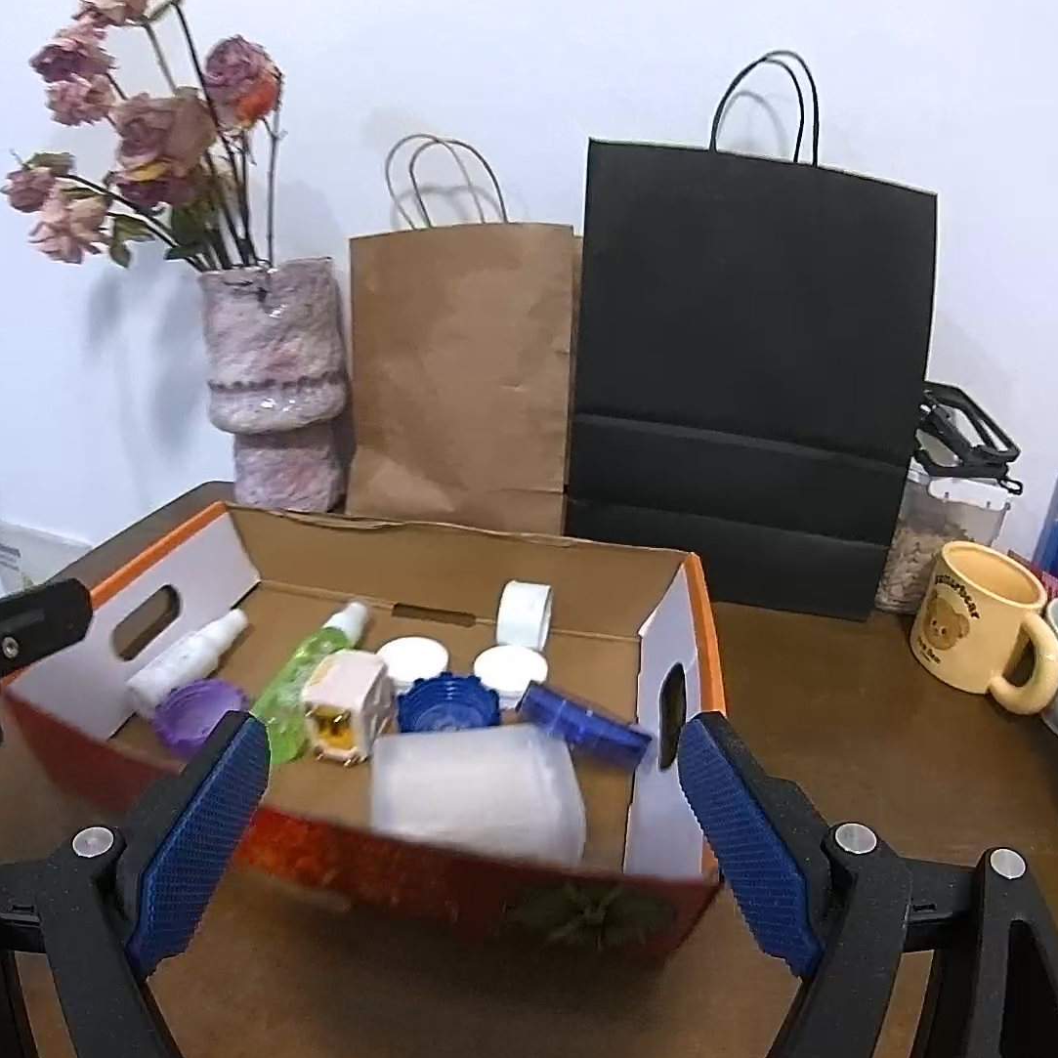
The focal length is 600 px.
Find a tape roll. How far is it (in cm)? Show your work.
Pixel: (524, 605)
Edge pixels: (519, 645), (529, 583)
Apparent size = √((529 - 519)² + (645 - 583)²) = 63 px
Physical size ≈ 3.6 cm
Distance from the camera = focal length × physical size / apparent size = 600 × 3.6 / 63 = 34.3 cm
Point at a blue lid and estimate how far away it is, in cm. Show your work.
Pixel: (447, 701)
Edge pixels: (398, 703), (499, 700)
Apparent size = √((499 - 398)² + (703 - 700)²) = 101 px
Physical size ≈ 5.1 cm
Distance from the camera = focal length × physical size / apparent size = 600 × 5.1 / 101 = 30.3 cm
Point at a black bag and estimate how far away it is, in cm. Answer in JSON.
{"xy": [757, 301], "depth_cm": 33.9}
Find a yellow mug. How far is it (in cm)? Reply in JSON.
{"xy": [980, 613], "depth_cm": 28.9}
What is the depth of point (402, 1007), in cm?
17.3
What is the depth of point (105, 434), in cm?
72.1
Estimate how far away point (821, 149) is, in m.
0.35
